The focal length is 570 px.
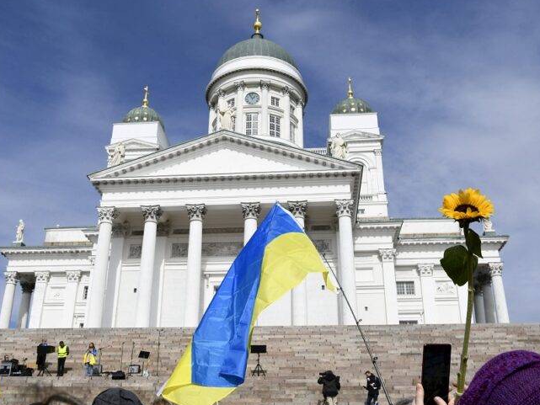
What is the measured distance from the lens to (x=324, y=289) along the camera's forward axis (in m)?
35.7

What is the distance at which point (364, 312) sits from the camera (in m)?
40.1

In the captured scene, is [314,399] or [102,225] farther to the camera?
[102,225]

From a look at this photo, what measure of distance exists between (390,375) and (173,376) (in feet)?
45.1

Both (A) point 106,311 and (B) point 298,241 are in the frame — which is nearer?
(B) point 298,241

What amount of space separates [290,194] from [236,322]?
91.4ft

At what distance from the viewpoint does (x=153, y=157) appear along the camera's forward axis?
116 feet

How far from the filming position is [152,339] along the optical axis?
953 inches

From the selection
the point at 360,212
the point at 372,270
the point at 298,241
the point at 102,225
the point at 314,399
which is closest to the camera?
the point at 298,241

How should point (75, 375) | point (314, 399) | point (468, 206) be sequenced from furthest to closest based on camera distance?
point (75, 375) > point (314, 399) > point (468, 206)

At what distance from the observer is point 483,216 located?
10.0 ft

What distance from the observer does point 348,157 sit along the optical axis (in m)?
54.0

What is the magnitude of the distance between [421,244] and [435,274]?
103 inches

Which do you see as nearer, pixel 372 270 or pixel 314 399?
pixel 314 399

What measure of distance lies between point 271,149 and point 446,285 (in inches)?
782

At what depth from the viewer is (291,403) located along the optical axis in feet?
50.9

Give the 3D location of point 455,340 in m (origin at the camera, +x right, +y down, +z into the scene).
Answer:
(7.56, 5.63, 23.36)

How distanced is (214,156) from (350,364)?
18.7 meters

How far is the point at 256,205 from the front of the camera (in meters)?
34.2

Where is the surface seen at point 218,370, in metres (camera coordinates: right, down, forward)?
(-0.58, 1.90, 6.45)

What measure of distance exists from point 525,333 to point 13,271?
42305mm

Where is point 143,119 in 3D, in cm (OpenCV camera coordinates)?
(-1278, -844, 5768)

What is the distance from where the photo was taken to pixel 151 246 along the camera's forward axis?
110ft
